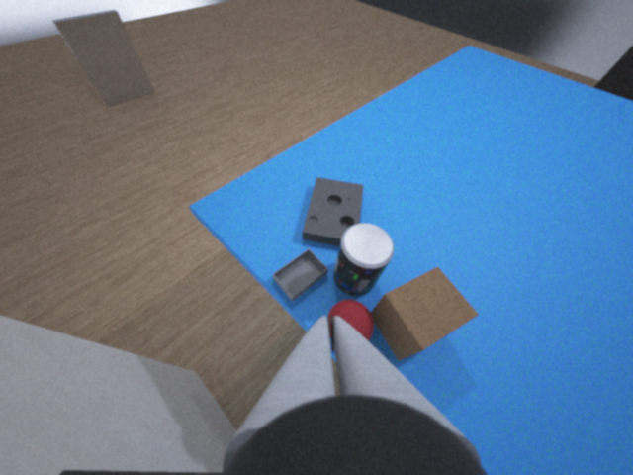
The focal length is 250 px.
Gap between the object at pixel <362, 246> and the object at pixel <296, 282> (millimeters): 9 millimetres
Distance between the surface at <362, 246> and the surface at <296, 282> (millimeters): 142 millimetres
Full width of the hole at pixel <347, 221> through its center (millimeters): 28 millimetres
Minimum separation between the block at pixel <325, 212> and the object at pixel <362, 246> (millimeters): 19 millimetres
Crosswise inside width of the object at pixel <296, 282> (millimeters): 48 millimetres
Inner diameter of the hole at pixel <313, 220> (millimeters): 20 millimetres
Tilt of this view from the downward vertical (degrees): 34 degrees
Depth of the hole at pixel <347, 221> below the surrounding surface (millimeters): 16 millimetres
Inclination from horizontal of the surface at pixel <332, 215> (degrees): 0 degrees
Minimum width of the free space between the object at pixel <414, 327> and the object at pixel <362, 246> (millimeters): 29 millimetres
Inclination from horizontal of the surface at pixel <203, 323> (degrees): 0 degrees
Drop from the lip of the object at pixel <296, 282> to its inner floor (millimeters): 18 millimetres
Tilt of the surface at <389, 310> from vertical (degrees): 1 degree
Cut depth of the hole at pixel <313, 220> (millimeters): 4 millimetres
